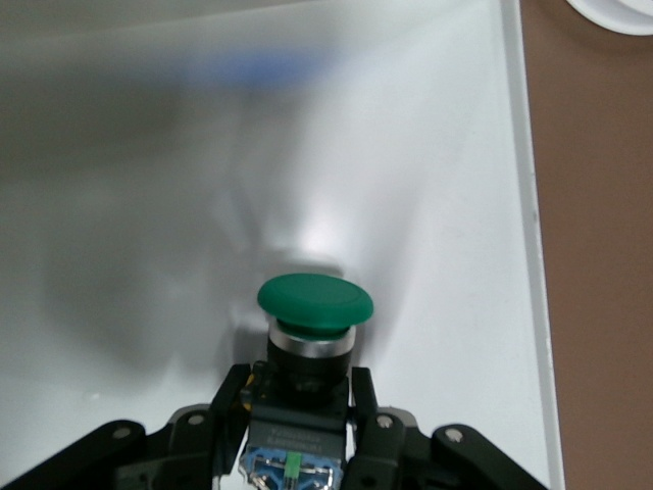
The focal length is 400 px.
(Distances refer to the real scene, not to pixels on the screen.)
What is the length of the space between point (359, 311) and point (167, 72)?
114 millimetres

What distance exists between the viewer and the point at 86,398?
0.16 meters

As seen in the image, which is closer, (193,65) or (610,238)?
(193,65)

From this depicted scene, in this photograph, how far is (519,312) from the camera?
20.5 cm

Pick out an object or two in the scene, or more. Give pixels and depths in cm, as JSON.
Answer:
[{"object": "white drawer floor", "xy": [153, 235], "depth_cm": 15.5}]

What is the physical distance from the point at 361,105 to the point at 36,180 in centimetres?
12.8

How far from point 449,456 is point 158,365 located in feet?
0.39

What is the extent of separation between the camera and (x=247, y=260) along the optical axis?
0.17 meters

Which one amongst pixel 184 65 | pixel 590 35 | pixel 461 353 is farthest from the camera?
pixel 590 35

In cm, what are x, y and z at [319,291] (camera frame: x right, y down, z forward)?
(-0.3, 1.6, 13.9)

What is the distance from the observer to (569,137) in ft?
0.80

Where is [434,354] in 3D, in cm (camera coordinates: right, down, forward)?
(5.1, 5.3, 19.2)

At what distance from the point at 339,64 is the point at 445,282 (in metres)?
0.11

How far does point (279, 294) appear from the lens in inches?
5.20

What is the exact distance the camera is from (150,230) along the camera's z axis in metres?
0.15

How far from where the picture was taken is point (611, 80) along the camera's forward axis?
0.792 ft

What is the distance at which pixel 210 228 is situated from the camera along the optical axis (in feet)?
0.52
